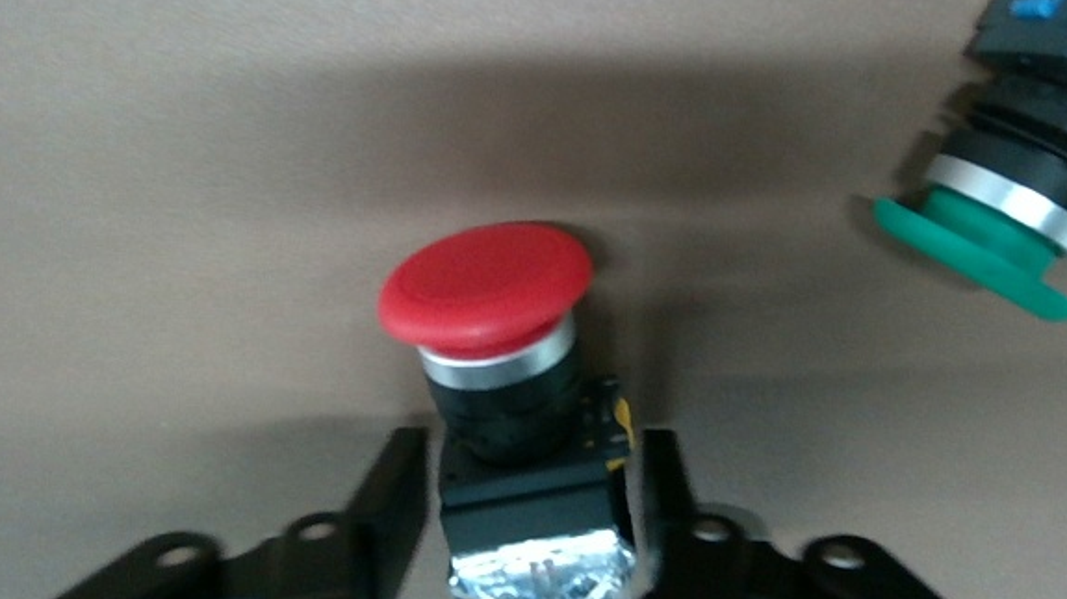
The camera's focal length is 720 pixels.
Q1. Determine the physical width of the red-capped button.
a. 6.8 cm
b. 3.8 cm
A1. b.

Q2. what depth is the red-capped button at
a. 6.2 cm
b. 12.5 cm
c. 3.1 cm
d. 25.2 cm
A2. b.

